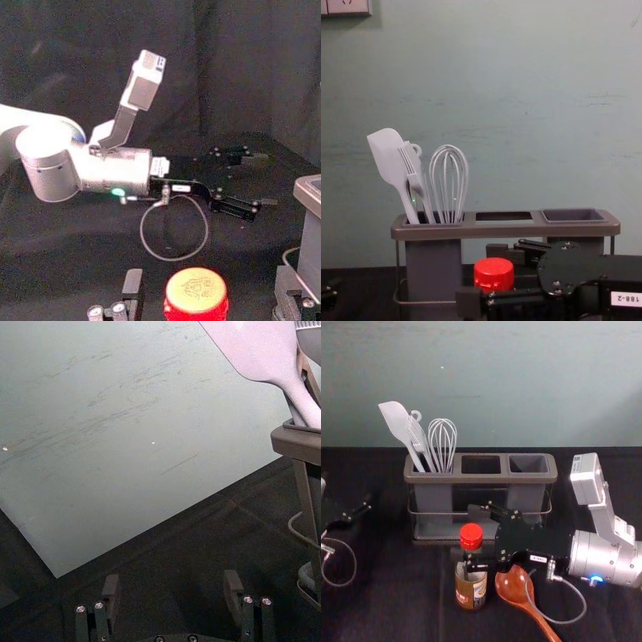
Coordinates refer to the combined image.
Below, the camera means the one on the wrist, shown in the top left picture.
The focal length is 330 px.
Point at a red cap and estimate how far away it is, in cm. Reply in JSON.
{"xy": [196, 304], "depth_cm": 14.7}
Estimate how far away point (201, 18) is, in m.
0.727
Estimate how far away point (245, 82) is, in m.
0.808
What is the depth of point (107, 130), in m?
0.353
